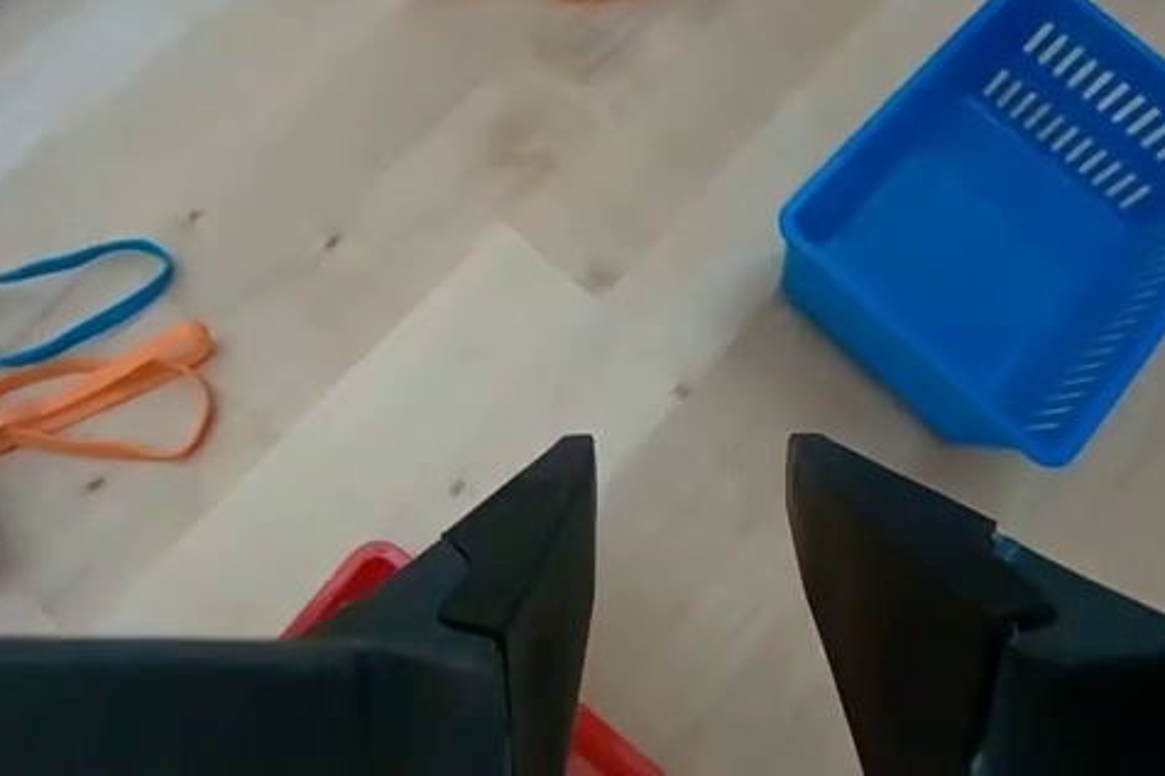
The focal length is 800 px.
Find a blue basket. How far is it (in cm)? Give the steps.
Pixel: (1014, 223)
Edge pixels: (889, 384), (1148, 50)
Size in the image = √((1148 − 889)² + (384 − 50)²) = 423 px
Actual size ≈ 15.2 cm
Distance = focal length × actual size / size in the image = 800 × 15.2 / 423 = 28.7 cm
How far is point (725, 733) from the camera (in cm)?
25.5
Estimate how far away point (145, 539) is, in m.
0.254
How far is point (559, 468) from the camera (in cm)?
9.2
